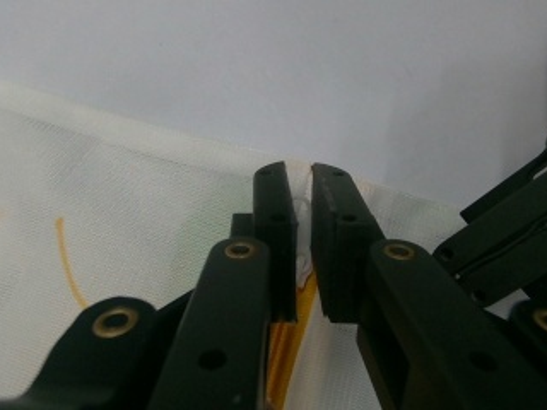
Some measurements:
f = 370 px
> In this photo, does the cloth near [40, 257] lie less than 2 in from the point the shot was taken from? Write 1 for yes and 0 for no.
0
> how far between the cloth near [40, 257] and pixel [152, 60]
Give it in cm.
8.1
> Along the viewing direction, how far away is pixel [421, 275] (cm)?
6.4
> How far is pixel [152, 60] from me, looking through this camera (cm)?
14.1
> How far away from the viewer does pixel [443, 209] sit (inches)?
4.7
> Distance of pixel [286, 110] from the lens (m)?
0.135
